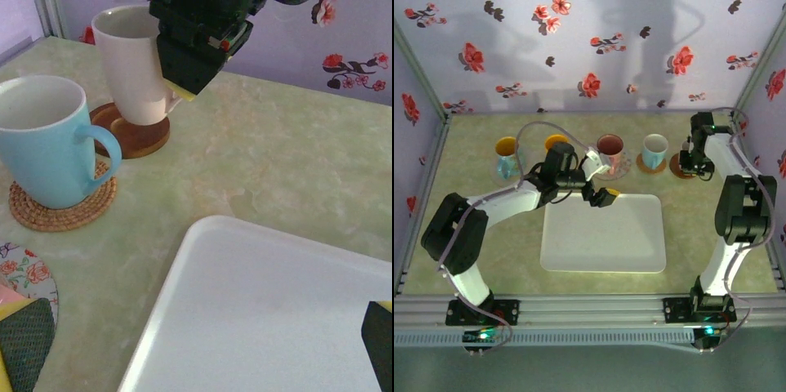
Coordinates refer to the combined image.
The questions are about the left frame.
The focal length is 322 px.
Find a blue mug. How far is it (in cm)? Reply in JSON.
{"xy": [40, 139], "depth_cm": 23.9}
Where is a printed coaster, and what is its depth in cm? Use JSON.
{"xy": [24, 277], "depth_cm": 27.1}
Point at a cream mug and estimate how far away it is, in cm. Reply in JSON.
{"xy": [133, 74], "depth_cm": 30.0}
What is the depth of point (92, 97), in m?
0.462
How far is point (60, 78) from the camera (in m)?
0.282
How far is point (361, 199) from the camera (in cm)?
36.3
